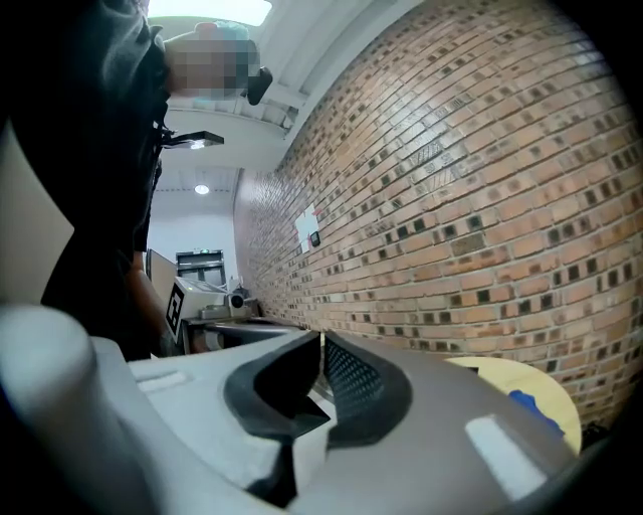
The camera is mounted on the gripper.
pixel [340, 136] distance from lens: 0.8 metres
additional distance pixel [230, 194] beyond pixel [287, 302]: 4.3 metres
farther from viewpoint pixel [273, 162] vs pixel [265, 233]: Pixel [265, 233]
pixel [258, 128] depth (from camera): 1.3 metres
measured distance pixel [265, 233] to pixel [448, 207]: 2.1 metres
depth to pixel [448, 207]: 0.4 metres
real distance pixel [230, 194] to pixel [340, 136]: 6.9 metres
